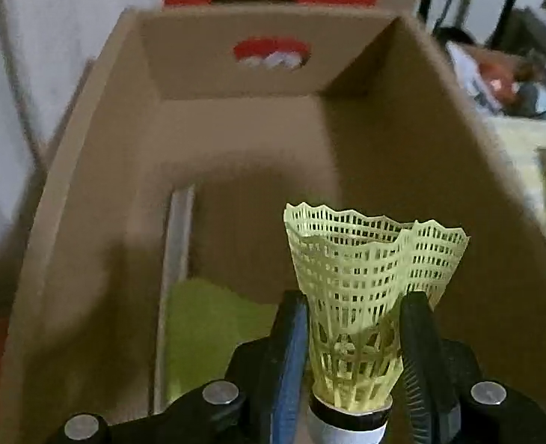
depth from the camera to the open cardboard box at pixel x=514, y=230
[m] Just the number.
0.202
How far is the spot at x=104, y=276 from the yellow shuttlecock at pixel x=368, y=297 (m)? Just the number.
0.184
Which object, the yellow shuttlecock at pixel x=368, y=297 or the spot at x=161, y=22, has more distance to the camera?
spot at x=161, y=22
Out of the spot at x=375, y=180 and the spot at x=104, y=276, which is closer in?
spot at x=104, y=276
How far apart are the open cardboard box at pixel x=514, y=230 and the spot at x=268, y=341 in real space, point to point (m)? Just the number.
0.155
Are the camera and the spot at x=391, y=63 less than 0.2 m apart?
nope
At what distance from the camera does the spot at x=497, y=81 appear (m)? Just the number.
0.713
